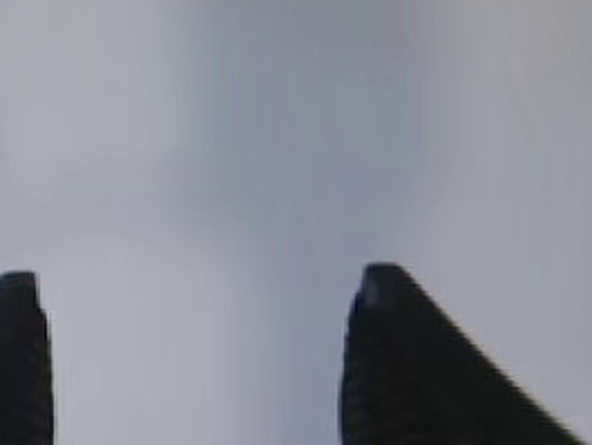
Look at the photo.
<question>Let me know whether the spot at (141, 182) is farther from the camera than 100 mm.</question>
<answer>yes</answer>
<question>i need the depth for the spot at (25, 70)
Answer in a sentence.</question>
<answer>The camera is 305 mm from the spot at (25, 70).</answer>
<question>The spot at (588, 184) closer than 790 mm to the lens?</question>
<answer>yes</answer>
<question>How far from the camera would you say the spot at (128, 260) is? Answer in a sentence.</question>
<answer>It's about 317 mm away.</answer>
